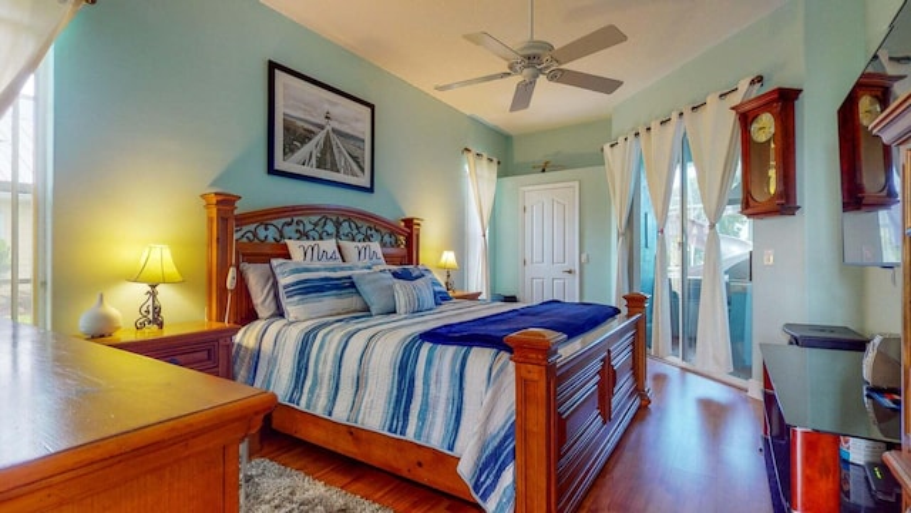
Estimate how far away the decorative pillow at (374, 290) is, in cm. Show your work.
Edges: (374, 270), (374, 315)
Actual span ≈ 29.6 cm
Span in the image = 315 - 270 = 45 px
Focal length ≈ 440 px
Depth = focal length × actual span / span in the image = 440 × 29.6 / 45 = 289.4 cm
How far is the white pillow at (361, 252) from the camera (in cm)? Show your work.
Edges: (340, 251), (383, 252)
Actual span ≈ 34.7 cm
Span in the image = √((383 - 340)² + (252 - 251)²) = 43 px
Depth = focal length × actual span / span in the image = 440 × 34.7 / 43 = 355.1 cm
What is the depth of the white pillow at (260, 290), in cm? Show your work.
Edges: (254, 263), (269, 318)
Actual span ≈ 37.0 cm
Span in the image = √((269 - 254)² + (318 - 263)²) = 57 px
Depth = focal length × actual span / span in the image = 440 × 37.0 / 57 = 285.6 cm
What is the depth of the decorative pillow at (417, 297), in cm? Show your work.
Edges: (394, 297), (434, 292)
Actual span ≈ 27.2 cm
Span in the image = √((434 - 394)² + (297 - 292)²) = 40 px
Depth = focal length × actual span / span in the image = 440 × 27.2 / 40 = 299.2 cm
